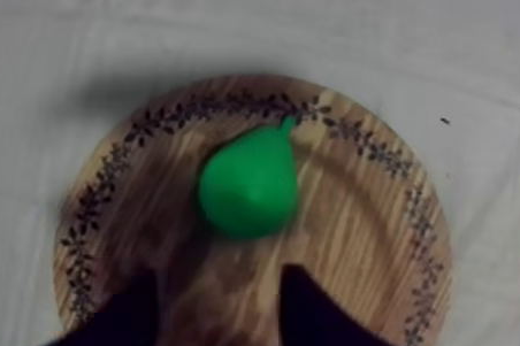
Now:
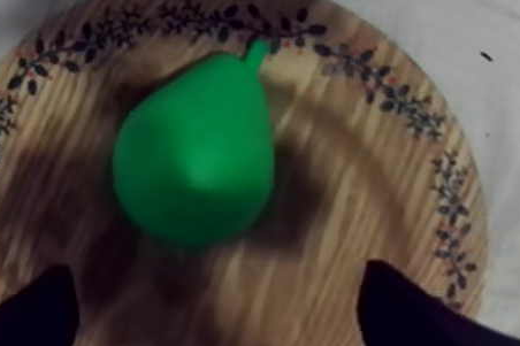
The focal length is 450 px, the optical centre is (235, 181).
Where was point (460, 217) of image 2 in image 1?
[428, 231]
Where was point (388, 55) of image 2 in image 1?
[372, 124]
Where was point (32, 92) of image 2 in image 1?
[141, 145]
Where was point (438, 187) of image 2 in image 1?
[410, 210]
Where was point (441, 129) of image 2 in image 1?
[409, 170]
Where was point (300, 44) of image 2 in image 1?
[314, 118]
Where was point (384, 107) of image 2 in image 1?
[370, 157]
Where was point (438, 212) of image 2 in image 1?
[411, 227]
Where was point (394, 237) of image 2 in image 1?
[381, 245]
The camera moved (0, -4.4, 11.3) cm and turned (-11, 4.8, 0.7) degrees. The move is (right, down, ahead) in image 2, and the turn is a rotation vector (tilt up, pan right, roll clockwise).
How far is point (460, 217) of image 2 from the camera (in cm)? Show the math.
In image 1: (428, 231)
Lens distortion: too large to triangulate
Estimated depth ≈ 21.5 cm
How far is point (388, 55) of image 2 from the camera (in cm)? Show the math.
In image 1: (372, 124)
Lens distortion: too large to triangulate
Estimated depth ≈ 20.0 cm
